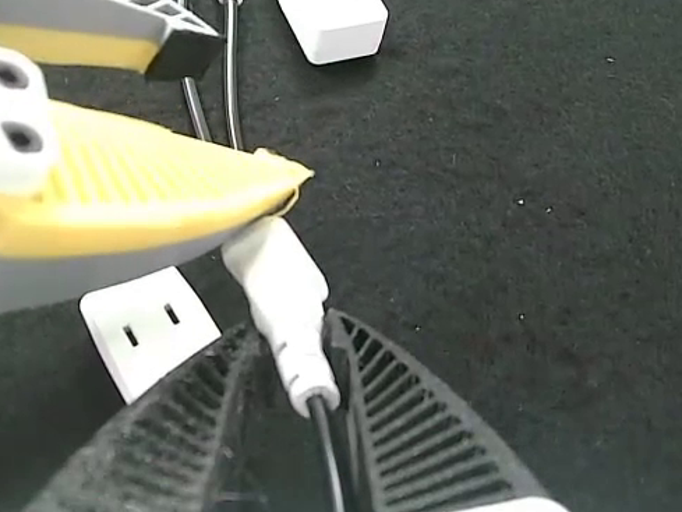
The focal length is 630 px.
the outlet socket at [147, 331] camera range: 0.17 meters
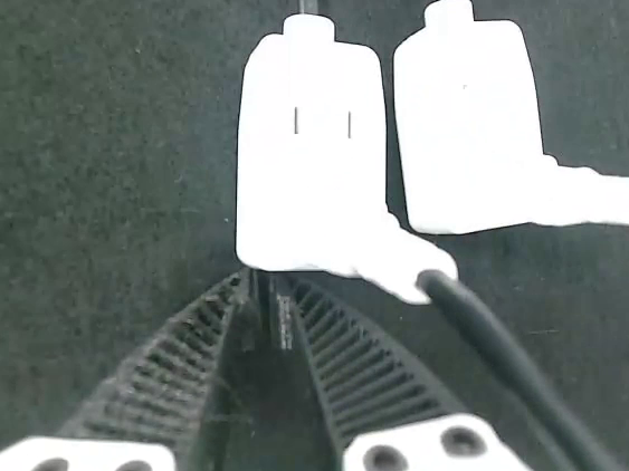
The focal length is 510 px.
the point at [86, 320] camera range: 0.11 meters
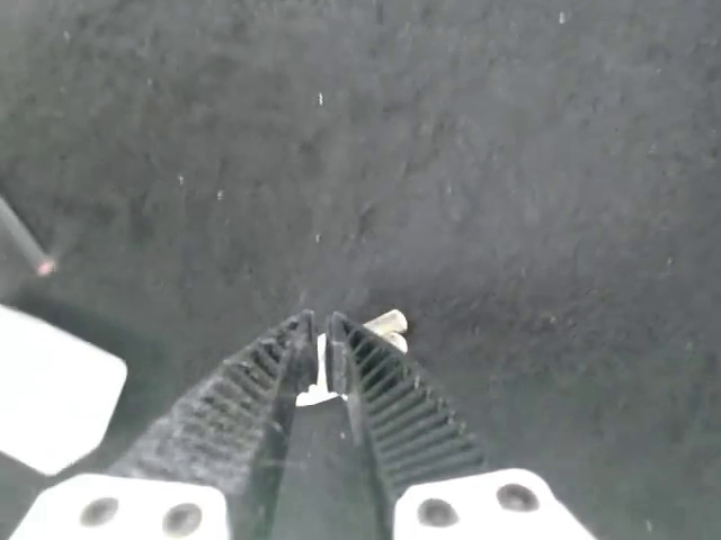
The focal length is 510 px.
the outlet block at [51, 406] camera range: 0.14 meters
